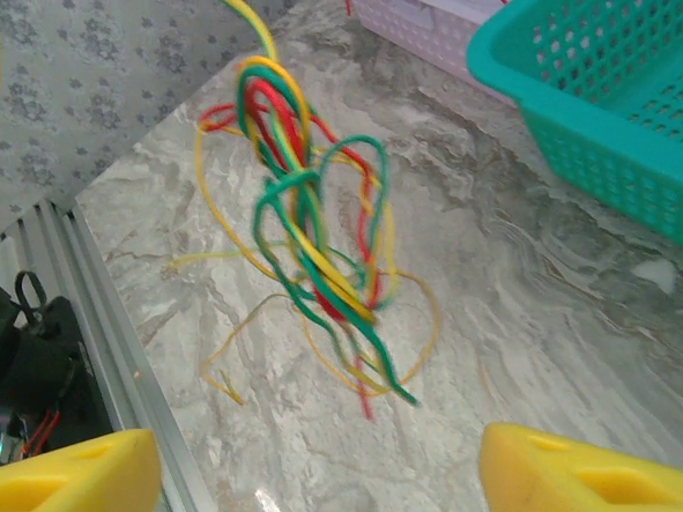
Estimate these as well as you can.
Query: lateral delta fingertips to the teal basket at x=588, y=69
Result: Right 17.5 centimetres.
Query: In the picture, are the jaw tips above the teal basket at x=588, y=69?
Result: No.
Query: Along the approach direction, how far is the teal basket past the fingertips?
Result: Roughly 24.4 centimetres.
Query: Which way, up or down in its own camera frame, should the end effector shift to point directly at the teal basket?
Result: Up.
